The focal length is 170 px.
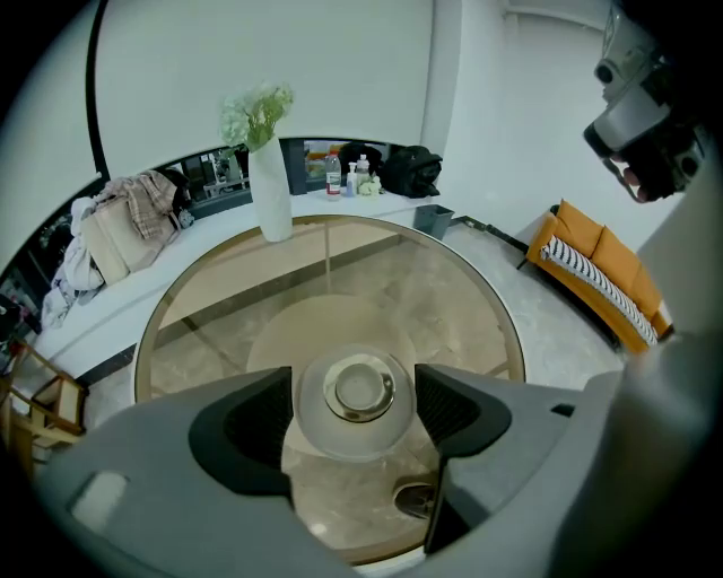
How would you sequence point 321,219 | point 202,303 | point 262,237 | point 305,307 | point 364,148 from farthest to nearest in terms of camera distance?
1. point 364,148
2. point 305,307
3. point 321,219
4. point 262,237
5. point 202,303

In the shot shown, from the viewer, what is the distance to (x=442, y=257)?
386 millimetres

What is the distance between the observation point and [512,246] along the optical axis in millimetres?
1563

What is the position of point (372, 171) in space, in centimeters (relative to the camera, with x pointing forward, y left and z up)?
(112.9, -8.9, 86.0)

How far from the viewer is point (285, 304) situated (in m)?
0.523

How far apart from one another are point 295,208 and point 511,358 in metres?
0.849

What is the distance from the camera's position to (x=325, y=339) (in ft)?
1.539

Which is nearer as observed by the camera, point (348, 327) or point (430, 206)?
point (348, 327)

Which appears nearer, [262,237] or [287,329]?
[262,237]

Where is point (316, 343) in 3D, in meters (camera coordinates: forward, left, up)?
(0.456, 0.121, -0.160)

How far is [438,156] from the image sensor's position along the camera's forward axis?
2.712 ft

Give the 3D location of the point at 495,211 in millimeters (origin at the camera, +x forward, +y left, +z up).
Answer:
(1553, -1532, 851)

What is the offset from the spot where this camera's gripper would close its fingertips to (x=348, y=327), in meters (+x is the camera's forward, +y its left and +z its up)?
(0.391, 0.043, -0.071)

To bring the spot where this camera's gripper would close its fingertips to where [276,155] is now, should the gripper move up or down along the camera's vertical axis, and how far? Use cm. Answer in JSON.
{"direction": "up", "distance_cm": 28.5}

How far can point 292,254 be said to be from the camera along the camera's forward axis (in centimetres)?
46.8

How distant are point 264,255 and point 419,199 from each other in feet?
3.565

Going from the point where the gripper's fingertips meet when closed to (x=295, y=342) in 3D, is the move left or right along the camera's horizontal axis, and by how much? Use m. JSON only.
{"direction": "left", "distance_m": 0.189}

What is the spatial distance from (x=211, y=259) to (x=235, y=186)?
2.842 feet

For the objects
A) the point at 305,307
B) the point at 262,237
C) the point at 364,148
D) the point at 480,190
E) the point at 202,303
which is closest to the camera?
the point at 202,303

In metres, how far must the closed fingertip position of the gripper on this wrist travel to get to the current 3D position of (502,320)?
0.267

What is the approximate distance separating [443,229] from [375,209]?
643 mm

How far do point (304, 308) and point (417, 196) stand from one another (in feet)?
3.148

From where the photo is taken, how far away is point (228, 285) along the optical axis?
0.358 m

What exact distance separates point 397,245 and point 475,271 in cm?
21.7

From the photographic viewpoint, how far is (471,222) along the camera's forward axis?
1763 mm

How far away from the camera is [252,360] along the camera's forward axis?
389 mm
